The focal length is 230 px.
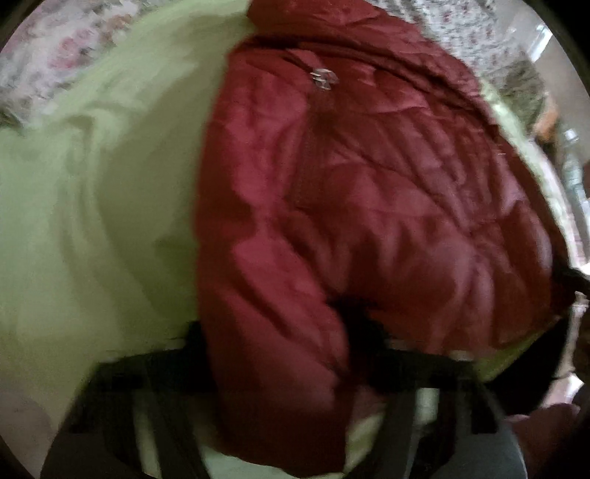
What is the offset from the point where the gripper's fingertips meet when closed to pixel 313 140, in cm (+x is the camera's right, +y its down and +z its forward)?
(2.1, -10.7, 2.0)

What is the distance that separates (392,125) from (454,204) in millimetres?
90

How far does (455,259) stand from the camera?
0.419 feet

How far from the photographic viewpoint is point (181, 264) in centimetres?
13.5

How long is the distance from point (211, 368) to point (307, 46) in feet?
0.988

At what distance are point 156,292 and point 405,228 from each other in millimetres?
164

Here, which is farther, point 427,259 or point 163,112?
point 163,112

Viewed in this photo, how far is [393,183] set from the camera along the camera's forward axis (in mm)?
145

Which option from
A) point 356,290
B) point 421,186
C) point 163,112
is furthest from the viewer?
point 163,112

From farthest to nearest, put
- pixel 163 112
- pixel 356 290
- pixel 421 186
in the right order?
pixel 163 112 > pixel 421 186 > pixel 356 290

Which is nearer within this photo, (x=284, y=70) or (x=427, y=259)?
(x=427, y=259)

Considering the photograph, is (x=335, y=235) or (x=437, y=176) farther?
(x=437, y=176)

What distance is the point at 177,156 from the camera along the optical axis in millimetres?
161

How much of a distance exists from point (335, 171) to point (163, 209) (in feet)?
0.396

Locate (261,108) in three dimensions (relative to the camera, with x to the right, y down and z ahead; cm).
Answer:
(-1.7, -9.5, 14.2)

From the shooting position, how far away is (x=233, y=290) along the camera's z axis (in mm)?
93

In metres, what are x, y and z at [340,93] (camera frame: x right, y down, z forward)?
(0.052, -0.138, 0.175)

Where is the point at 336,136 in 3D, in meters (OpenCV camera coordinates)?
(0.038, -0.079, 0.154)

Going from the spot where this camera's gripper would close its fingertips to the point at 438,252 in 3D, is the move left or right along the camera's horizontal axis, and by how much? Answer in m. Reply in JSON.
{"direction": "right", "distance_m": 0.102}

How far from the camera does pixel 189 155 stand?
0.162 m

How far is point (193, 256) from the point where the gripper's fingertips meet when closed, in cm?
6.4

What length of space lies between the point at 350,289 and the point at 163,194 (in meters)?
0.143

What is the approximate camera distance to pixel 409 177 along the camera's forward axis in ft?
0.500

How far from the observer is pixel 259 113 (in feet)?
0.461

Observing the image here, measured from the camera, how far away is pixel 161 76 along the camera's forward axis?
19.0 cm

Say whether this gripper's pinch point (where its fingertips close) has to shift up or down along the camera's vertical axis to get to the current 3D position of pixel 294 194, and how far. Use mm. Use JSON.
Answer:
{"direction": "up", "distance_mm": 63}

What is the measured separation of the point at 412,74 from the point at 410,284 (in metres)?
0.281
